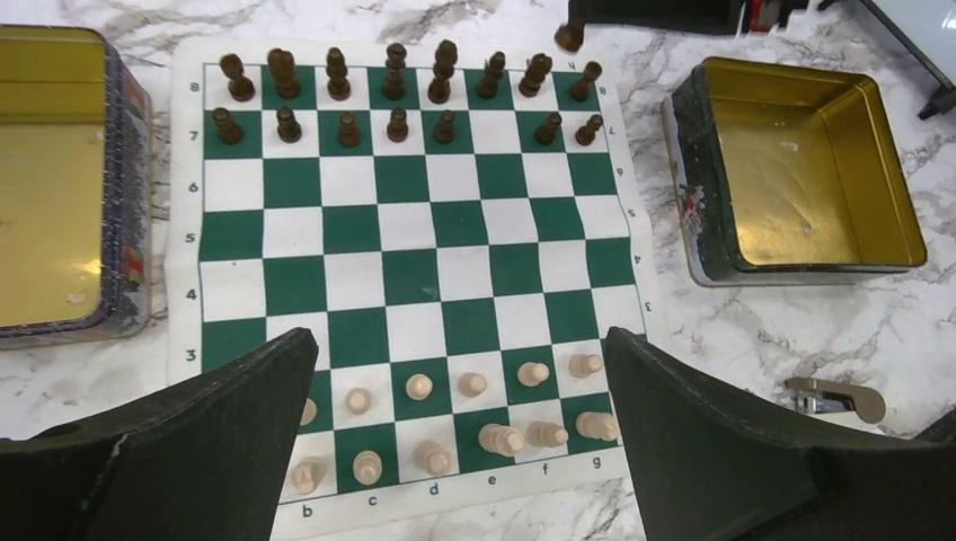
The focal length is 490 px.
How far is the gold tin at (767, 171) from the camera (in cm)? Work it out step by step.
True span ≈ 18.5 cm
Opposite edges: (676, 188), (895, 149)
Apparent span = √((895 - 676)² + (188 - 149)²) = 222 px
Distance = focal length × true span / apparent span = 490 × 18.5 / 222 = 40.8 cm
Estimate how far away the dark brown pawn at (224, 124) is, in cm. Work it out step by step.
True span ≈ 2.5 cm
Opposite edges: (213, 110), (237, 142)
Apparent span = √((237 - 213)² + (142 - 110)²) = 40 px
Distance = focal length × true span / apparent span = 490 × 2.5 / 40 = 30.6 cm
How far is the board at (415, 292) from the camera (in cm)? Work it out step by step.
True span ≈ 33.3 cm
Opposite edges: (167, 286), (659, 299)
Apparent span = √((659 - 167)² + (299 - 286)²) = 492 px
Distance = focal length × true span / apparent span = 490 × 33.3 / 492 = 33.2 cm
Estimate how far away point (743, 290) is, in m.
0.390
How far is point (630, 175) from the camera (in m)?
0.391
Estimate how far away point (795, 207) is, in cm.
41.9
